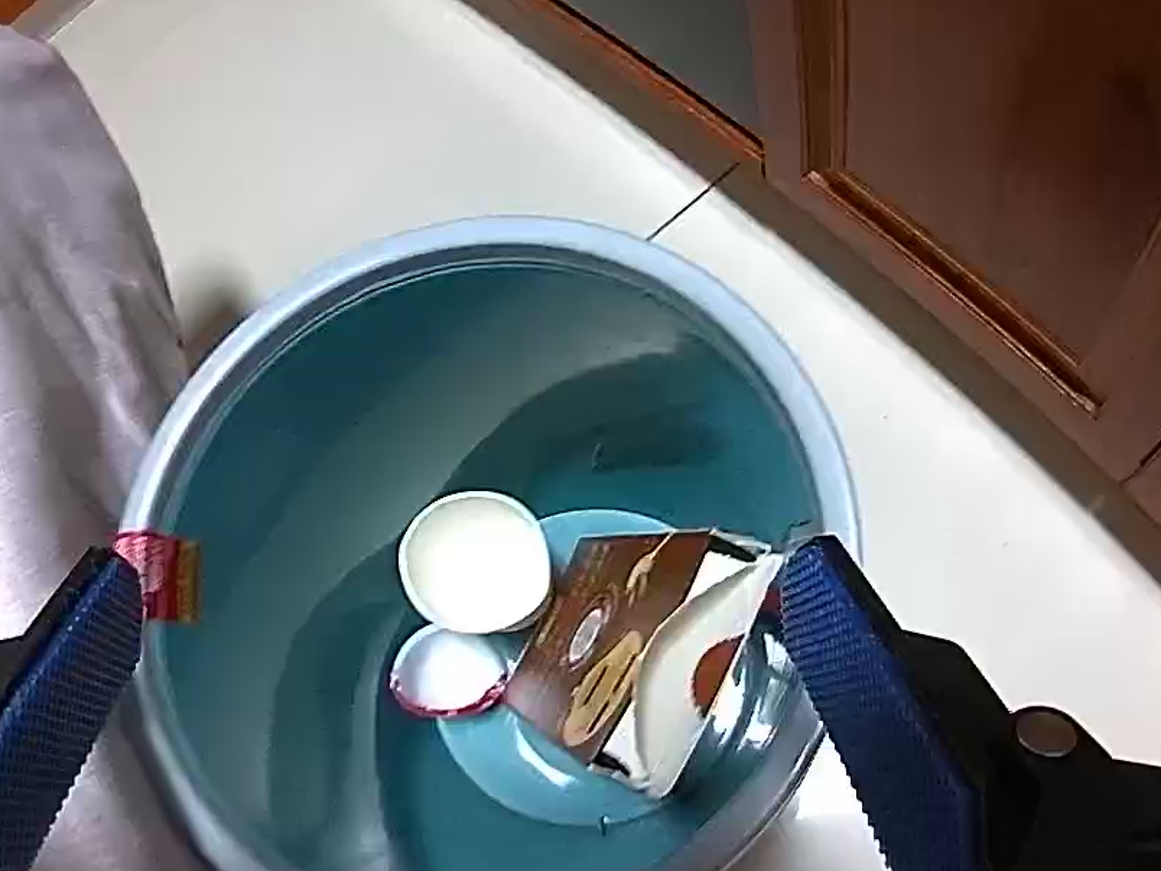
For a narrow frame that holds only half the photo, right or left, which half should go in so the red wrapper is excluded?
right
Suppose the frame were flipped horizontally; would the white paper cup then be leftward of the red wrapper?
yes
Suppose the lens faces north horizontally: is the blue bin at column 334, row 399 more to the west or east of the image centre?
west
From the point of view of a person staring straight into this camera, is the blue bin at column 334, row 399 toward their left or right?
right
